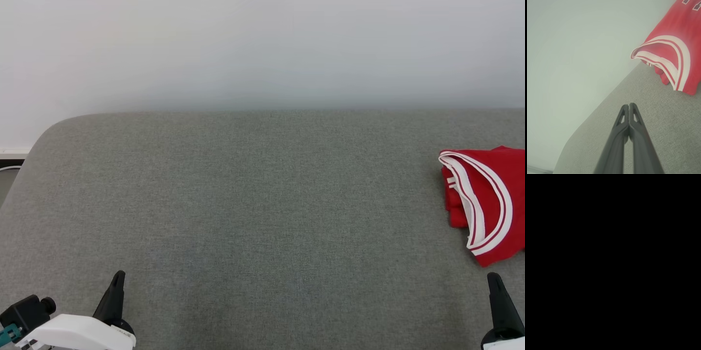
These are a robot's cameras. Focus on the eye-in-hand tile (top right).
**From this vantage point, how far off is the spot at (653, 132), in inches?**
Around 8.3 in.

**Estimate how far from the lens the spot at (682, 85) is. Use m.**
Approximately 0.184 m.

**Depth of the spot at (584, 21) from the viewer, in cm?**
Somewhere near 58.3 cm.

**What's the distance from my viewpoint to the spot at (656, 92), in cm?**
About 27.7 cm from the camera.

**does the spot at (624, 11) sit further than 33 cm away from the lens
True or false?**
True.

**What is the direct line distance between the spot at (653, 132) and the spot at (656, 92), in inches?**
My estimate is 4.0 in.

